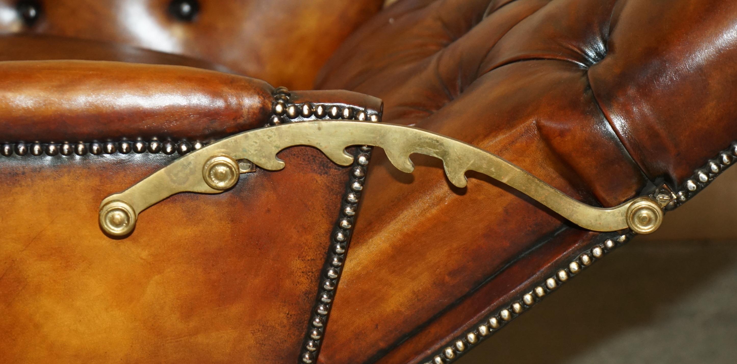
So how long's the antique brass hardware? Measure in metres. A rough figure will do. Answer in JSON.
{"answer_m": 0.36}
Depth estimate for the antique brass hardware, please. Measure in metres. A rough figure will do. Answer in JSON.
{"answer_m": 0.63}
